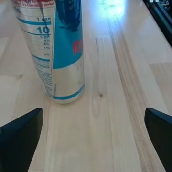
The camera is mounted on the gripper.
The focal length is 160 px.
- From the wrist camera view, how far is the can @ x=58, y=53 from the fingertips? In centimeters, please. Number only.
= 6.2
